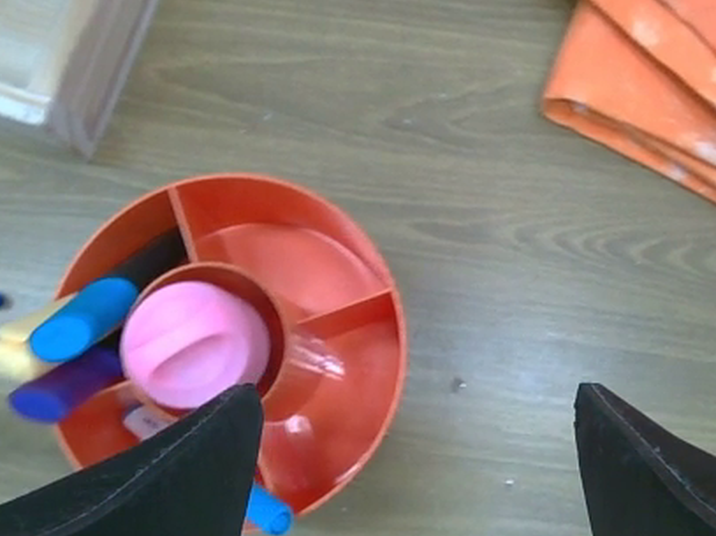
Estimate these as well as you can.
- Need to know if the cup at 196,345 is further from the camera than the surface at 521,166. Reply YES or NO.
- NO
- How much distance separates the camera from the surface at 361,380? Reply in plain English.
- I'd estimate 35.0 centimeters.
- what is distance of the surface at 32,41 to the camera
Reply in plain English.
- Somewhere near 42.7 centimeters.
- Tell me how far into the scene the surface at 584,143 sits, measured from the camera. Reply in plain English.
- About 39.2 centimeters from the camera.
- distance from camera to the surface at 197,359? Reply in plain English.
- About 22.9 centimeters.
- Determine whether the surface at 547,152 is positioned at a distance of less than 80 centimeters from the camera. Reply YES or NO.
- YES
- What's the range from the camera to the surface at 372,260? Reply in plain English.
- I'd estimate 30.9 centimeters.
